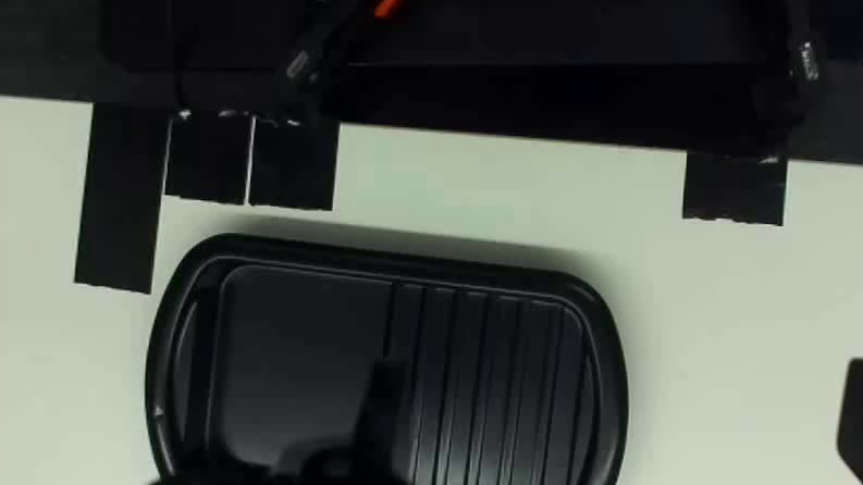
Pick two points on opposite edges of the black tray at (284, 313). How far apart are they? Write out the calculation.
Actual size ≈ 26.1 cm
Edges: (154, 330), (624, 429)
Size in pixels = sqrt((624 - 154)^2 + (429 - 330)^2) = 480 px
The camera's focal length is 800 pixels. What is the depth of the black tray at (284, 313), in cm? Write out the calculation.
Distance from the camera = focal length * actual size / size in pixels = 800 * 26.1 / 480 = 43.5 cm
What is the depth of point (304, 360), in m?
0.450
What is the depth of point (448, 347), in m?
0.434
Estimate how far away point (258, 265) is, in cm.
44.6
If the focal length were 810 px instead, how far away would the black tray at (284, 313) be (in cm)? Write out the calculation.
Distance from the camera = focal length * actual size / size in pixels = 810 * 26.1 / 480 = 44.0 cm
